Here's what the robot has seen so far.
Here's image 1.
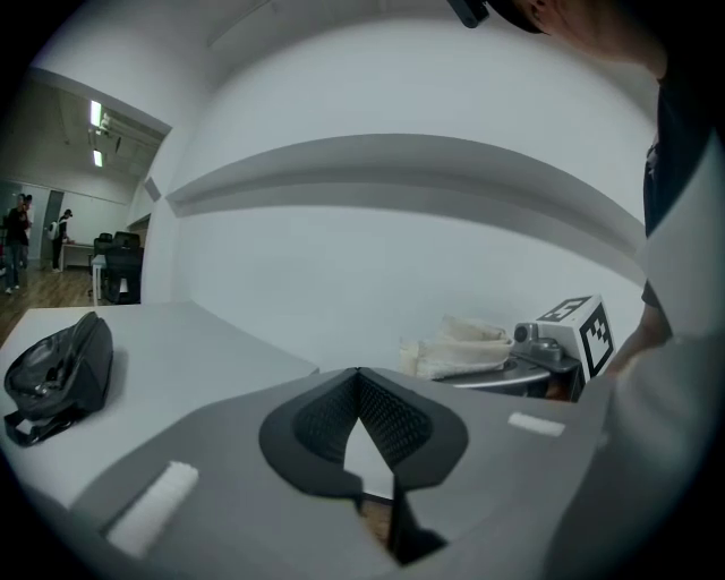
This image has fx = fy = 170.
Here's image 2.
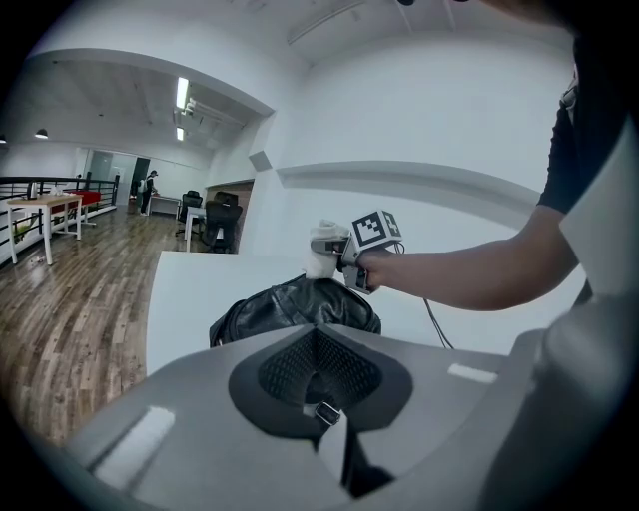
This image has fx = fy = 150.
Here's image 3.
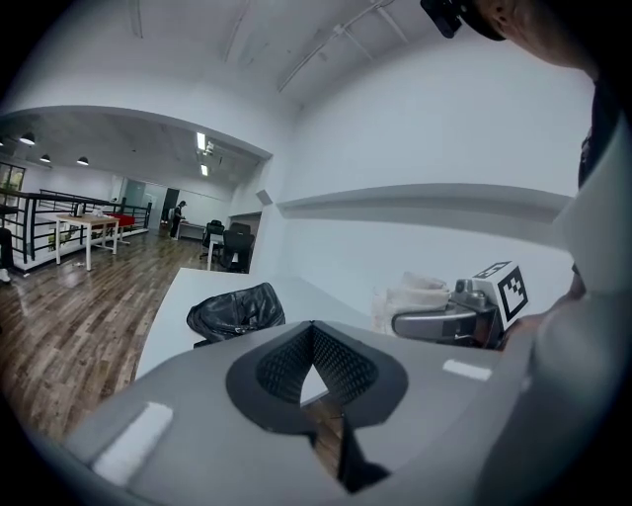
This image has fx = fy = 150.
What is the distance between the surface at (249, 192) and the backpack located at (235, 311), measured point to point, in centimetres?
363.1 cm.
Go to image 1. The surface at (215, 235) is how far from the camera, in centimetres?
77.9 cm.
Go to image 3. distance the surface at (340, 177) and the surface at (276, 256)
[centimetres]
126.4 cm.
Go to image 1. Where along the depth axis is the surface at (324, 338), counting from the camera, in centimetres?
58.2 cm.
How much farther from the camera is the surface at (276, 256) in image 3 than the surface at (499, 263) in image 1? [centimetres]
145.5 cm.
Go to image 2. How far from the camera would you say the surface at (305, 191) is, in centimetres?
133.6 cm.
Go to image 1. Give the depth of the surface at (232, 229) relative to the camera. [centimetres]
73.1 cm.
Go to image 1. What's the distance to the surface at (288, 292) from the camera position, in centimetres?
62.6 cm.
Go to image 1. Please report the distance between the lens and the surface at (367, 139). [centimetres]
39.0 cm.
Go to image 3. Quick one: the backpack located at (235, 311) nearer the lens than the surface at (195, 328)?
No.
